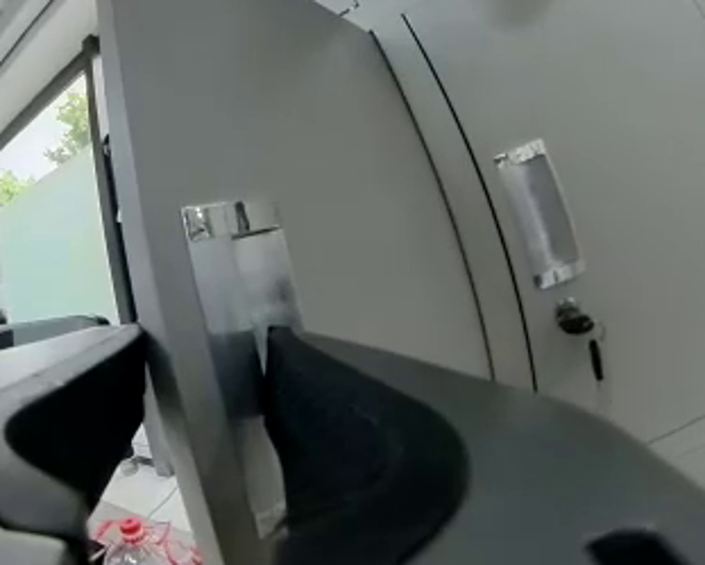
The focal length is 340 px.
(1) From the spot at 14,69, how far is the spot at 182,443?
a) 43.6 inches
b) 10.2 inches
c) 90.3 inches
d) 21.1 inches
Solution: c
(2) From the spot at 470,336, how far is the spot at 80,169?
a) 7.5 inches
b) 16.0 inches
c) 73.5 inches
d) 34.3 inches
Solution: c
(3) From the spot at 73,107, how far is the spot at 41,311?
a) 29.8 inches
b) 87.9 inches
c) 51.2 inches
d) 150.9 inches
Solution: c
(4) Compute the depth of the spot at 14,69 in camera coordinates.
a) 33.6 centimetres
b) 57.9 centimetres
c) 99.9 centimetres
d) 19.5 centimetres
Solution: c
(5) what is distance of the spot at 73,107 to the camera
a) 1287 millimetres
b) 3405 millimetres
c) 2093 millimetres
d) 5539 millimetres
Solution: a
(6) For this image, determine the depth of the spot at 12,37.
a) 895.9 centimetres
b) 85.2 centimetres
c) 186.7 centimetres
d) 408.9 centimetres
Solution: b
